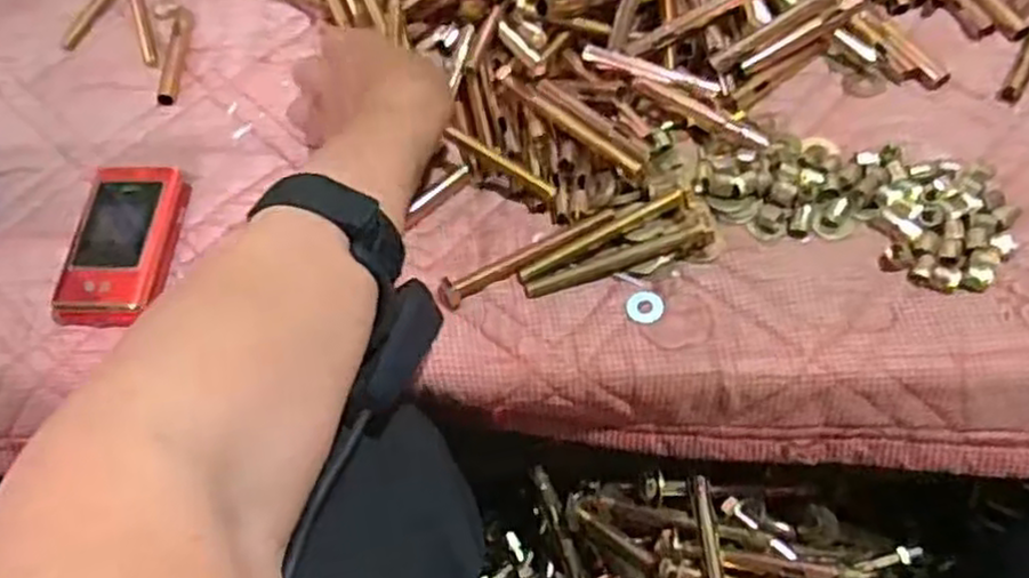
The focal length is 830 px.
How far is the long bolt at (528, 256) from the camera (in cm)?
46.9
